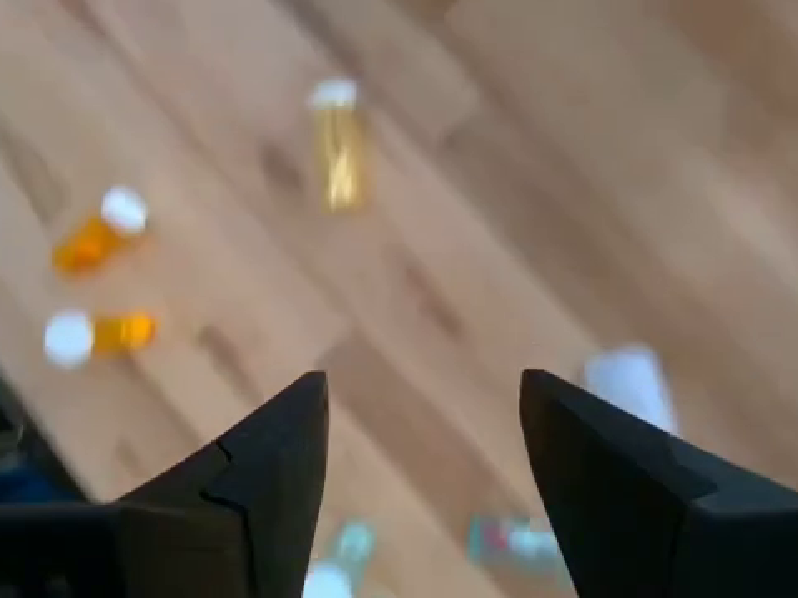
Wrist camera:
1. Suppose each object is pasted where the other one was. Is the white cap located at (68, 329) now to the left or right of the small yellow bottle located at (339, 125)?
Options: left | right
right
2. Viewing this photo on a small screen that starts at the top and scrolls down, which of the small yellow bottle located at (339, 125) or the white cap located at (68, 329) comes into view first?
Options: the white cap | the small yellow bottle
the small yellow bottle
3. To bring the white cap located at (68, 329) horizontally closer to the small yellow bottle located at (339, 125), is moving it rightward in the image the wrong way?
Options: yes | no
no
